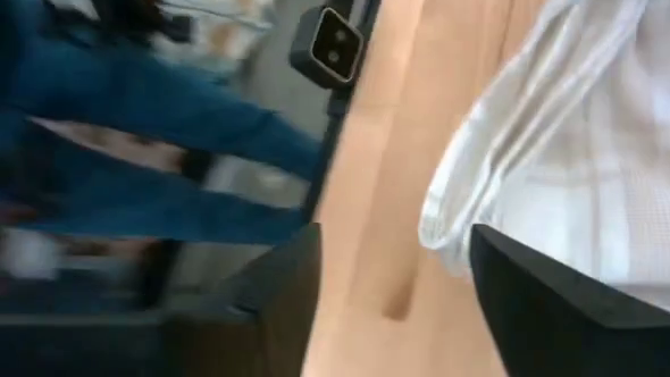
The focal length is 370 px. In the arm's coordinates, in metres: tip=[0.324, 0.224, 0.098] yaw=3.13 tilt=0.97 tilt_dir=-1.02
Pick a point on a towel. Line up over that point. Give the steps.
Towel: pixel (589, 162)
Spot straight below the gripper: (508, 274)
Error right in the image ≈ 0.047 m
Error up in the image ≈ 0.042 m
Image right, in the arm's axes = (cos(yaw), sin(yaw)) = (cos(3.13), sin(3.13)) = (-1.000, 0.012)
Image up, in the arm's axes = (-sin(yaw), cos(yaw)) = (-0.012, -1.000)
Move = error right × image right + error up × image up = 0.047 × (-1.000, 0.012) + 0.042 × (-0.012, -1.000) = (-0.048, -0.041) m
New position = tip + move = (0.324, 0.224) + (-0.048, -0.041) = (0.276, 0.183) m
Length of the move = √((-0.048)² + (-0.041)²) = 0.063 m
Lined up already (within 0.02 m)? 0.063 ≥ 0.02, so no
